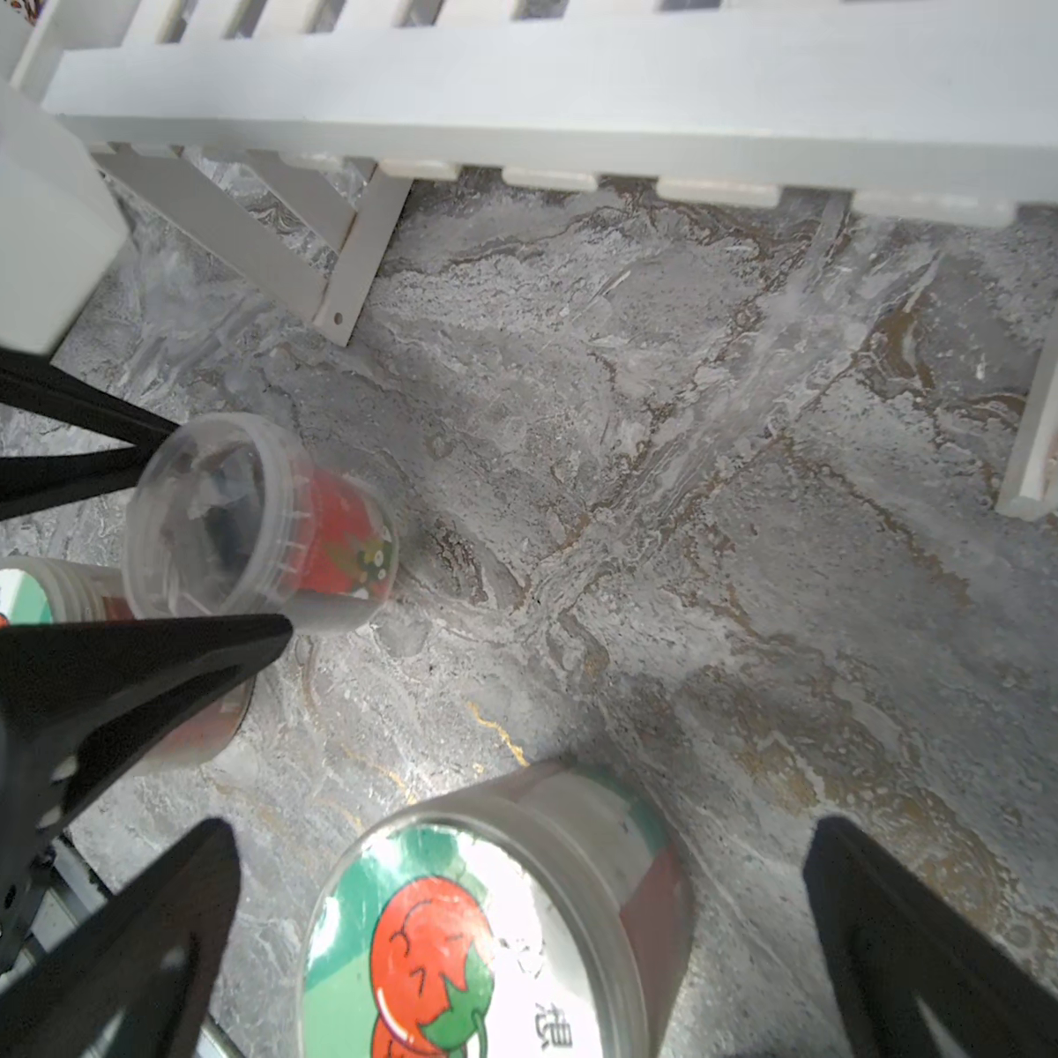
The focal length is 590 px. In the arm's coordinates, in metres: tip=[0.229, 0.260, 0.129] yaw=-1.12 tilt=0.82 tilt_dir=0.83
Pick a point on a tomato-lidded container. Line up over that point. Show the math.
Tomato-lidded container: pixel (471, 935)
Spot straight below the gripper: (662, 775)
Gap right in the picture ~ -0.030 m
Gap up in the picture ~ -0.025 m
Picture right, in the arm's axes = (cos(yaw), sin(yaw)) = (cos(-1.12), sin(-1.12)) = (0.436, -0.900)
Picture up, in the arm's axes = (-sin(yaw), cos(yaw)) = (0.900, 0.436)
Move = gap right * picture right + gap up * picture up = -0.030 * (0.436, -0.900) + (-0.025) * (0.900, 0.436) = (-0.036, 0.016) m
Target = tip + move = (0.229, 0.260) + (-0.036, 0.016) = (0.193, 0.276) m
Distance to move = sqrt((-0.036)**2 + 0.016**2) = 0.039 m
Already lined up (within 0.02 m)? 0.039 >= 0.02, so no
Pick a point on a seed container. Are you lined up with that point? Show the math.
Seed container: pixel (259, 523)
Spot straight below the gripper: (662, 775)
Gap right in the picture ~ -0.106 m
Gap up in the picture ~ 0.071 m
Picture right, in the arm's axes = (cos(yaw), sin(yaw)) = (cos(-1.12), sin(-1.12)) = (0.436, -0.900)
Picture up, in the arm's axes = (-sin(yaw), cos(yaw)) = (0.900, 0.436)
Move = gap right * picture right + gap up * picture up = -0.106 * (0.436, -0.900) + 0.071 * (0.900, 0.436) = (0.018, 0.126) m
Target = tip + move = (0.229, 0.260) + (0.018, 0.126) = (0.247, 0.386) m
Distance to move = sqrt(0.018**2 + 0.126**2) = 0.127 m
Lined up (within 0.02 m)? 0.127 >= 0.02, so no
